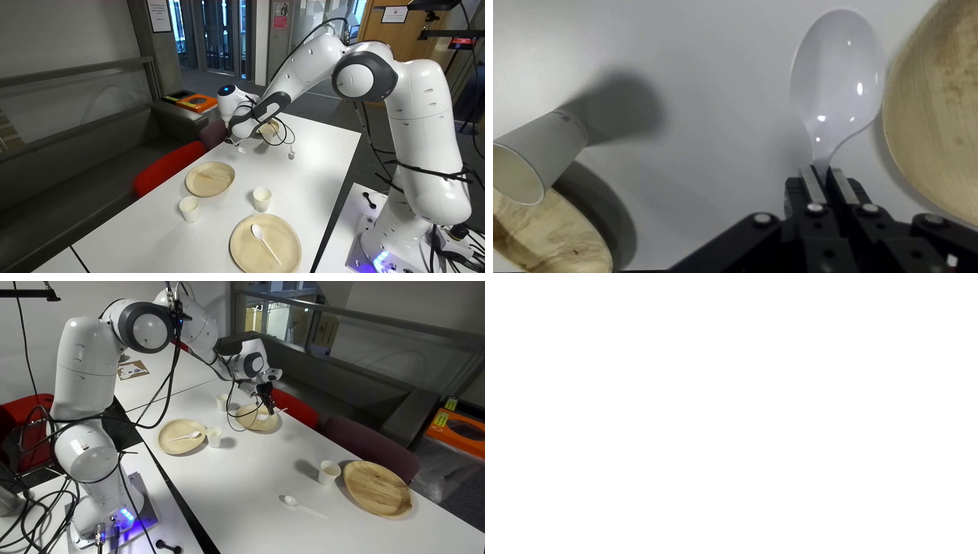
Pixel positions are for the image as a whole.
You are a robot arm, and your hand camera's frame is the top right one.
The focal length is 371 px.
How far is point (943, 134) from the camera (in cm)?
30.8
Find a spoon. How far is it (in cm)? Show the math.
Location: (838, 70)
Edge pixels: (789, 92), (882, 92)
Size in the image = 882 − 789 = 93 px
True size ≈ 4.1 cm
Distance = focal length × true size ÷ size in the image = 371 × 4.1 ÷ 93 = 16.4 cm
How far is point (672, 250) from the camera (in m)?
0.511
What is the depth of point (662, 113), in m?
0.383
